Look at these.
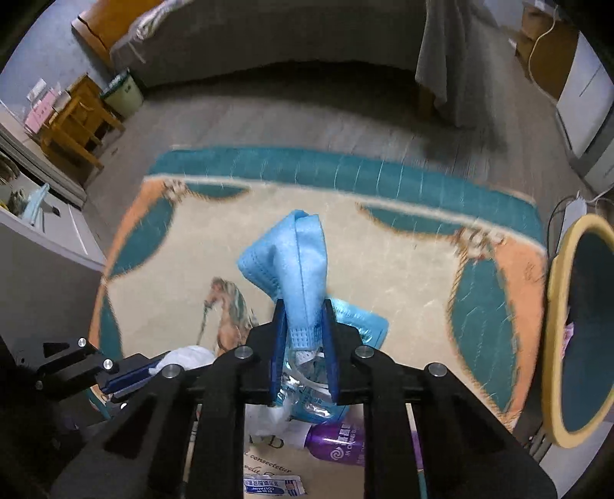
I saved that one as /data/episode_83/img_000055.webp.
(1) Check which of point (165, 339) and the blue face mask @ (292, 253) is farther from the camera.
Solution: point (165, 339)
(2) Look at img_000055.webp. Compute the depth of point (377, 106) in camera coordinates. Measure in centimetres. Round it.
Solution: 55 cm
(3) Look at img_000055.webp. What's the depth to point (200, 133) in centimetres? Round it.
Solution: 67 cm
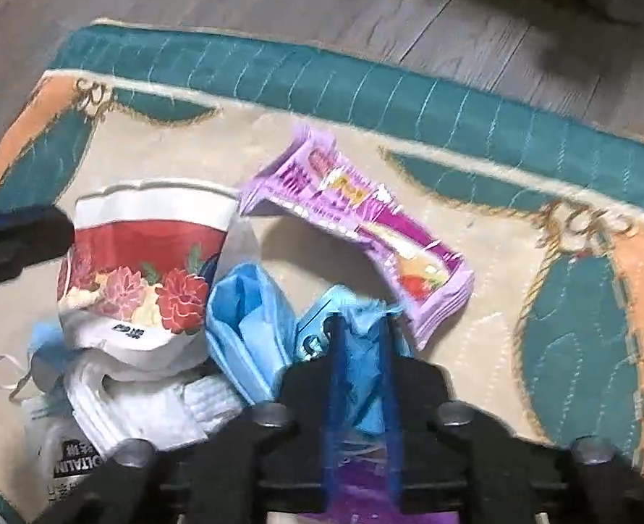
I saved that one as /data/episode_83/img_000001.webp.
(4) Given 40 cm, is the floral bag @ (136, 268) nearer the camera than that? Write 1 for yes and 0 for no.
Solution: 1
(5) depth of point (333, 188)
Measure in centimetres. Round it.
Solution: 21 cm
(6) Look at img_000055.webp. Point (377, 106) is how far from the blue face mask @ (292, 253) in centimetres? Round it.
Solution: 63 cm
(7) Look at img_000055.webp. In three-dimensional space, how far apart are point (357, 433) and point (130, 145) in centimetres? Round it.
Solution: 129 cm
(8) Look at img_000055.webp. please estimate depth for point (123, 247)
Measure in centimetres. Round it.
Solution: 25 cm
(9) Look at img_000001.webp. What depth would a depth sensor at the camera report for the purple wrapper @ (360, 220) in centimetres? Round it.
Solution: 20 cm
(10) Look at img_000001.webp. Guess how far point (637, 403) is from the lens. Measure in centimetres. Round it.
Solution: 17 cm
